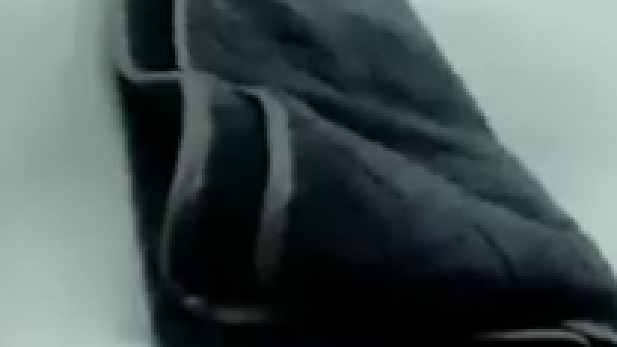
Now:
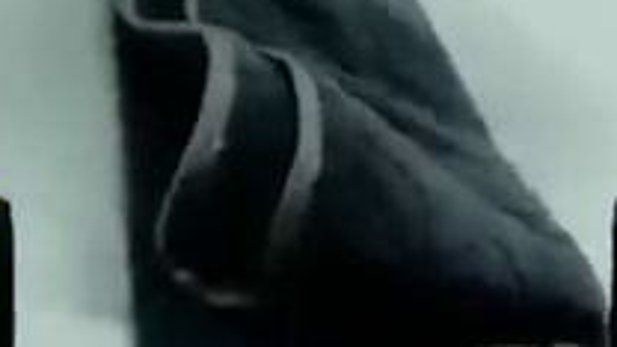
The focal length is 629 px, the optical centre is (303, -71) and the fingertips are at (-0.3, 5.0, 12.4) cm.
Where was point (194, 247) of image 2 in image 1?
[194, 274]
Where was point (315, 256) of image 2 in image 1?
[298, 269]
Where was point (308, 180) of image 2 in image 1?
[282, 202]
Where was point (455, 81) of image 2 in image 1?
[453, 82]
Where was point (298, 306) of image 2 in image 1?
[299, 315]
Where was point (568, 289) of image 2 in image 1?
[563, 267]
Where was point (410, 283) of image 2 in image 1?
[395, 279]
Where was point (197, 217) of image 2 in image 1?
[187, 248]
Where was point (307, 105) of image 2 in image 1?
[276, 134]
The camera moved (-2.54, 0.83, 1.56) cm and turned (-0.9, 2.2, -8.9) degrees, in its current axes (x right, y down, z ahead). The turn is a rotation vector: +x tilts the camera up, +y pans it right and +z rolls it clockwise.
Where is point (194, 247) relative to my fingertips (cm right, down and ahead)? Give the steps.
In image 1: (194, 274)
Lens distortion: too large to triangulate
Depth by eye: about 15.8 cm
Right of the camera: about -3.1 cm
Down from the camera: about 8.9 cm
From the fingertips = (right, down, depth) - fingertips = (-3.1, 8.9, 15.8) - (-0.3, 5.0, 12.4) = (-2.8, 3.9, 3.4) cm
If I closed now, would that point be between the fingertips? no
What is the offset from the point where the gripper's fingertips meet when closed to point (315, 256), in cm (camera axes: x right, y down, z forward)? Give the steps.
In image 1: (298, 269)
Lens distortion: too large to triangulate
Depth by eye: about 15.4 cm
Right of the camera: about 0.3 cm
Down from the camera: about 8.9 cm
From the fingertips = (right, down, depth) - fingertips = (0.3, 8.9, 15.4) - (-0.3, 5.0, 12.4) = (0.6, 3.9, 3.0) cm
If I closed now, would that point be between the fingertips? no
